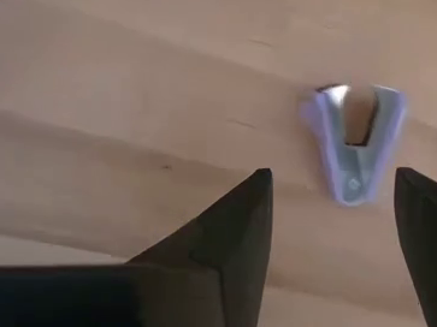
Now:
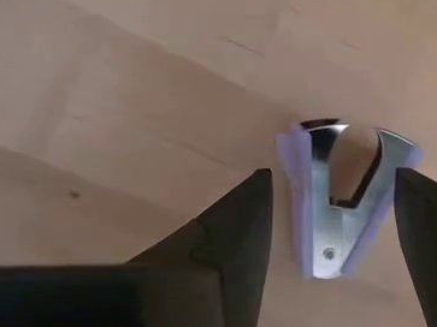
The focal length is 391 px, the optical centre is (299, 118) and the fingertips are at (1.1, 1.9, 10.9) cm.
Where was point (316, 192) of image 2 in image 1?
[334, 136]
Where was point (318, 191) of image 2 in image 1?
[335, 138]
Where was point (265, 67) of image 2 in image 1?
[281, 55]
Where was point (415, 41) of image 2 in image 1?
[393, 17]
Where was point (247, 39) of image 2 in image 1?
[264, 37]
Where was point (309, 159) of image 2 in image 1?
[325, 114]
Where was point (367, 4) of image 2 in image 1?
out of view
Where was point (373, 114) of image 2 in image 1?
[369, 74]
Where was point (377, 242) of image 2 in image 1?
[388, 169]
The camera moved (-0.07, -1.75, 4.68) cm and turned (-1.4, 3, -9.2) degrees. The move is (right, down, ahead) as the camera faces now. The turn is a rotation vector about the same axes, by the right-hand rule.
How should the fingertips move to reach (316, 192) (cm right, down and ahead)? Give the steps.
Same point in image 1: (334, 136)
Lens distortion: small
With the camera's turn undone = (334, 136) rotated by (1.4, -3, 9.2) degrees = (311, 130)
Shift in y = 130 - 192 = -62 px
Pixels from centre = 130 - 118 = 12 px
Depth = (focal length · move down - pixels from centre · move ahead) / shift = (391 · (-1.75) - 12 · 4.68) / (-62) = (-684.25 - 56.16) / (-62) = -740.41 / (-62) = 11.9 cm
Right of the camera = (x - centre x) · depth / focal length = (316 - 299) · 11.9 / 391 = 0.5 cm
Down from the camera = (y - centre y) · depth / focal length = (192 - 118) · 11.9 / 391 = 2.3 cm
From the fingertips = (right, down, depth) - fingertips = (0.5, 2.3, 11.9) - (1.1, 1.9, 10.9) = (-0.6, 0.4, 1.0) cm
Between the fingers? maybe
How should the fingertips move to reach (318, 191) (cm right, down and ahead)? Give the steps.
Same point in image 1: (335, 138)
Lens distortion: small
With the camera's turn undone = (335, 138) rotated by (1.4, -3, 9.2) degrees = (312, 132)
Shift in y = 132 - 191 = -59 px
Pixels from centre = 132 - 118 = 14 px
Depth = (focal length · move down - pixels from centre · move ahead) / shift = (391 · (-1.75) - 14 · 4.68) / (-59) = (-684.25 - 65.52) / (-59) = -749.77 / (-59) = 12.7 cm
Right of the camera = (x - centre x) · depth / focal length = (318 - 299) · 12.7 / 391 = 0.6 cm
Down from the camera = (y - centre y) · depth / focal length = (191 - 118) · 12.7 / 391 = 2.4 cm
From the fingertips = (right, down, depth) - fingertips = (0.6, 2.4, 12.7) - (1.1, 1.9, 10.9) = (-0.5, 0.5, 1.8) cm
Between the fingers? maybe
